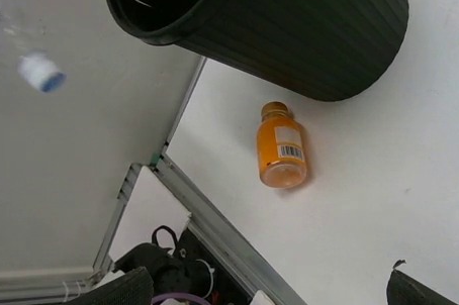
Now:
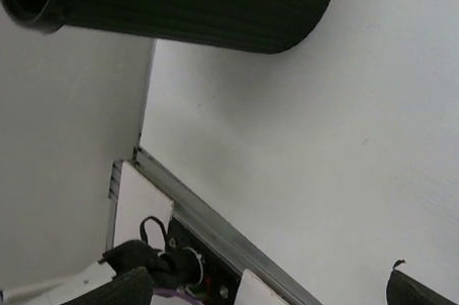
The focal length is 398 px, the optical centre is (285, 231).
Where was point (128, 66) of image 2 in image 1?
[169, 77]
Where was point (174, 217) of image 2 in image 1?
[188, 228]
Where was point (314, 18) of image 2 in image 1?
[377, 73]
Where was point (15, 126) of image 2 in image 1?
[50, 111]
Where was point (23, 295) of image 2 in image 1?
[10, 279]
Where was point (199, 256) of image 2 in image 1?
[212, 269]
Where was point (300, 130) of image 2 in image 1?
[343, 169]
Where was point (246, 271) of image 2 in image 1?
[259, 292]
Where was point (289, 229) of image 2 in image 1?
[313, 258]
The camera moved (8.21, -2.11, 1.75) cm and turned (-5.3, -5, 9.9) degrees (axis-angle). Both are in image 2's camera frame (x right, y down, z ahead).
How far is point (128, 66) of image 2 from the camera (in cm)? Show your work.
Same point in image 1: (169, 77)
Lens distortion: small
Corrected for the turn = (169, 77) rotated by (5.3, 5, -9.9) degrees = (174, 58)
Disparity in x = 174 − 128 = 46 px
Pixels from centre = 174 − 285 = -111 px
Depth = (focal length × move right − pixels from centre × move ahead) ÷ disparity = (398 × 8.21 − (-111) × 1.75) ÷ 46 = (3267.58 − (-194.25)) ÷ 46 = 3461.83 ÷ 46 = 75.3 cm
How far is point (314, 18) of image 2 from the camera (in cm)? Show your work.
Same point in image 1: (377, 73)
Lens distortion: small
Corrected for the turn = (377, 73) rotated by (5.3, 5, -9.9) degrees = (385, 7)
Disparity in x = 385 − 314 = 71 px
Pixels from centre = 385 − 285 = 100 px
Depth = (focal length × move right − pixels from centre × move ahead) ÷ disparity = (398 × 8.21 − 100 × 1.75) ÷ 71 = (3267.58 − 175) ÷ 71 = 3092.58 ÷ 71 = 43.6 cm
